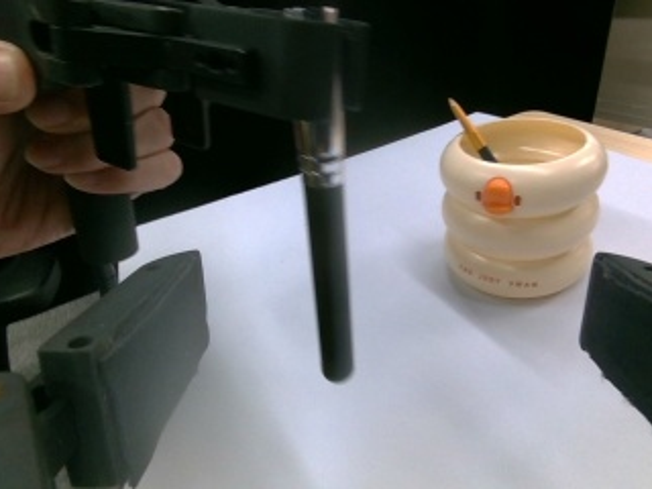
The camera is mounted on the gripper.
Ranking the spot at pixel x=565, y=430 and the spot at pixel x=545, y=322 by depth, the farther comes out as the spot at pixel x=545, y=322.
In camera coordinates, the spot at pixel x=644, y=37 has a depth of 131.6 cm.
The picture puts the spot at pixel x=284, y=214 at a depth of 47.3 cm.
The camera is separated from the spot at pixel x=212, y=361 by 30.9 cm.
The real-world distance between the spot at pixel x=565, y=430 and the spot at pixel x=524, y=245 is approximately 10.6 cm.
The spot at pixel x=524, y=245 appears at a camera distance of 26.5 cm.
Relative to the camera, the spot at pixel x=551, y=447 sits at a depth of 20.9 cm.
